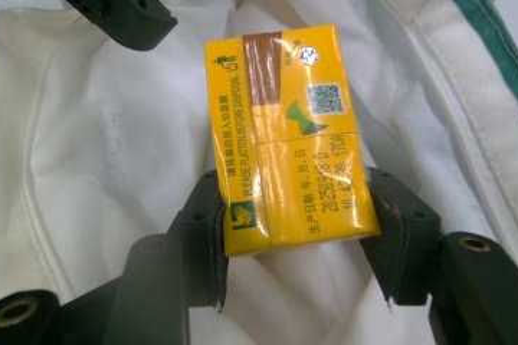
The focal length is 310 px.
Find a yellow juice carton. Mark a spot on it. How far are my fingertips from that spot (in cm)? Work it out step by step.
Where the fingertips would meet: pixel (290, 190), depth ≈ 11.2 cm
Yellow juice carton: pixel (294, 191), depth ≈ 8.4 cm
Ahead = object depth - fingertip depth = 8.4 - 11.2 = -2.8 cm
Right of the fingertips ≈ -0.1 cm
Down from the fingertips ≈ -0.1 cm
Total distance = √(ahead² + right² + down²) = √((-2.8)² + (-0.1)² + (-0.1)²) = 2.8 cm
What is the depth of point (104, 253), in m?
0.128
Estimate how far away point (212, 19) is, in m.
0.175
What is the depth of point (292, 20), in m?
0.194
